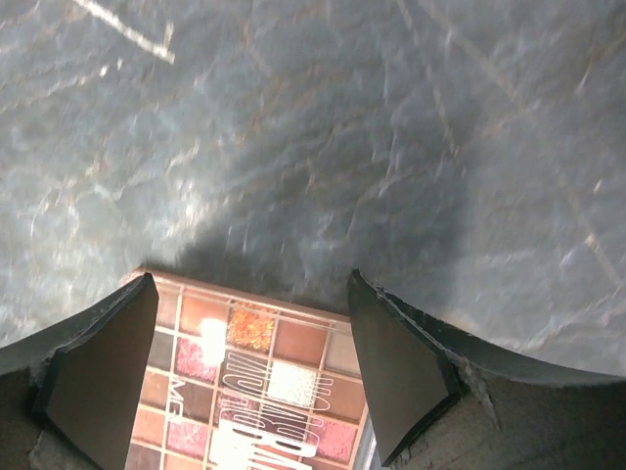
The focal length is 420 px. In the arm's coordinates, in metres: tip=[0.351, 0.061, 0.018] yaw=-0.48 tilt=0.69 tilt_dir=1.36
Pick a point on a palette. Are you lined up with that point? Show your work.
Palette: at (253, 392)
Spot straight below the gripper: (258, 274)
Offset right in the picture ≈ -0.002 m
Offset up in the picture ≈ -0.051 m
Picture right, in the arm's axes = (cos(yaw), sin(yaw)) = (cos(-0.48), sin(-0.48)) = (0.887, -0.462)
Picture up, in the arm's axes = (-sin(yaw), cos(yaw)) = (0.462, 0.887)
Move = offset right · picture right + offset up · picture up = -0.002 · (0.887, -0.462) + (-0.051) · (0.462, 0.887) = (-0.025, -0.044) m
Goal = tip + move = (0.351, 0.061) + (-0.025, -0.044) = (0.326, 0.017) m
Distance to move = √((-0.025)² + (-0.044)²) = 0.051 m
Lined up (within 0.02 m)? 0.051 ≥ 0.02, so no
